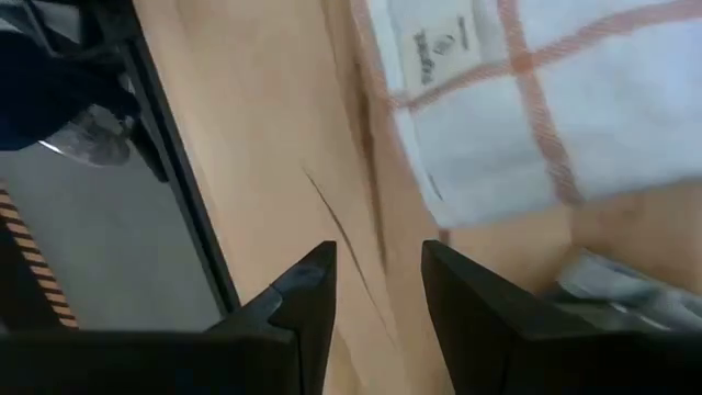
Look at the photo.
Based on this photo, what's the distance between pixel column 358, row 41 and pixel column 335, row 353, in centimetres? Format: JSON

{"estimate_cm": 17}

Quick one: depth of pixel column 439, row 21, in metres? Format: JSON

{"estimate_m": 0.14}

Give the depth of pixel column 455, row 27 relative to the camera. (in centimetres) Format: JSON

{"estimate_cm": 14}

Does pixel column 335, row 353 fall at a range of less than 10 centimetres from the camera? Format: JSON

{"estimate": false}

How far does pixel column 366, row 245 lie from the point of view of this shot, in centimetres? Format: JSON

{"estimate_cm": 18}

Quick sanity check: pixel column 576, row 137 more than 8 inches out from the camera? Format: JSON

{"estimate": false}

